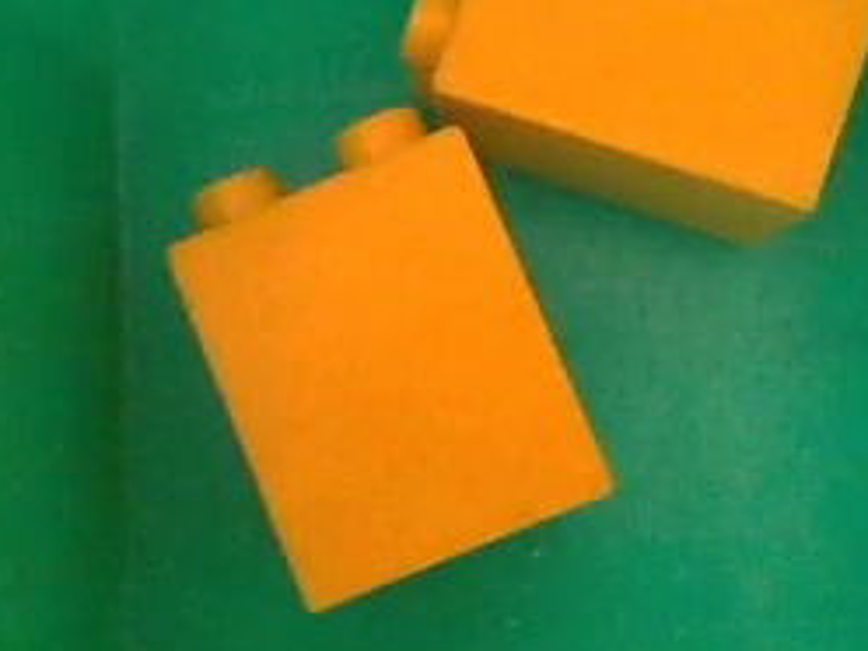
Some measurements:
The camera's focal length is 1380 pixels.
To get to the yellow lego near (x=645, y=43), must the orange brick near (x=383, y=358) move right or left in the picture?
right

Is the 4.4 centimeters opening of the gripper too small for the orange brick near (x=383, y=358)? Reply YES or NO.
NO

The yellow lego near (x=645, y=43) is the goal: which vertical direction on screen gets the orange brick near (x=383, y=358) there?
up

